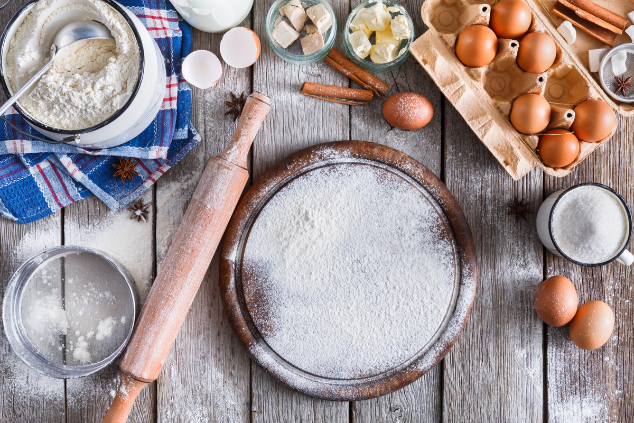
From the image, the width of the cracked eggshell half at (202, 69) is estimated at 42 mm.
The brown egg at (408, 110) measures 39 mm across.
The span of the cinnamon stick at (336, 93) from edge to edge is 17 mm.
